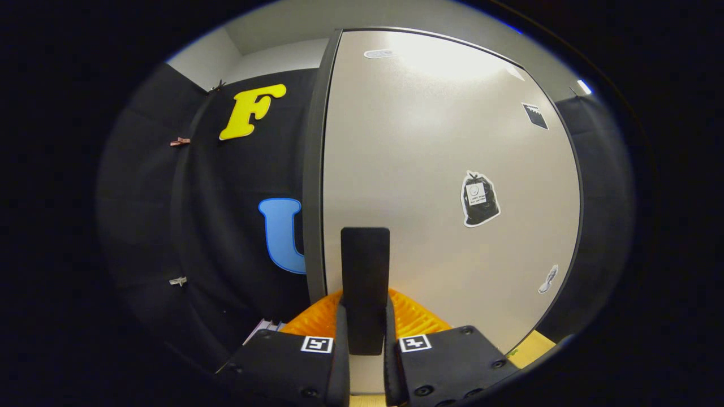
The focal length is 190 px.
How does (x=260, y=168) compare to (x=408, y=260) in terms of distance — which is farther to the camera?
(x=260, y=168)

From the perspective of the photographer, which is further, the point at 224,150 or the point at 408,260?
the point at 224,150

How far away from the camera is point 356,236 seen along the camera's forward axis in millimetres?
111

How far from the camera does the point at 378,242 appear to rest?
0.112 metres

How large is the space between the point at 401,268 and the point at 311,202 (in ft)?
0.337

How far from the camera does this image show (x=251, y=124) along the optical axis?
0.574 metres

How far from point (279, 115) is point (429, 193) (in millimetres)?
715

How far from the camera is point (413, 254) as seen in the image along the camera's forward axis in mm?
158

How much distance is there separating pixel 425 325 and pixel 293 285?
2.006ft

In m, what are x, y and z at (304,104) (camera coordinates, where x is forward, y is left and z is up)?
(0.598, 0.246, 0.486)

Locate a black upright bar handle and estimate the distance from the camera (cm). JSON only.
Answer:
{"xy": [365, 254], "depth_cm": 11.2}

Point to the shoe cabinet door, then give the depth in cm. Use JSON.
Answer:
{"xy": [441, 169], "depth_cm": 15.9}

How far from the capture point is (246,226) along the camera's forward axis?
56.5cm

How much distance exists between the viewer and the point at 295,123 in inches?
23.36

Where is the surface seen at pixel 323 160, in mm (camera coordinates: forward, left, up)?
(153, 36, 50)

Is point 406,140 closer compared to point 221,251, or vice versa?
point 406,140

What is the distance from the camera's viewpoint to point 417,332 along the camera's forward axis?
0.248 ft

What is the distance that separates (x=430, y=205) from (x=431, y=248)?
0.148ft

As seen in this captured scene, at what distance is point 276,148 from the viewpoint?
584 millimetres
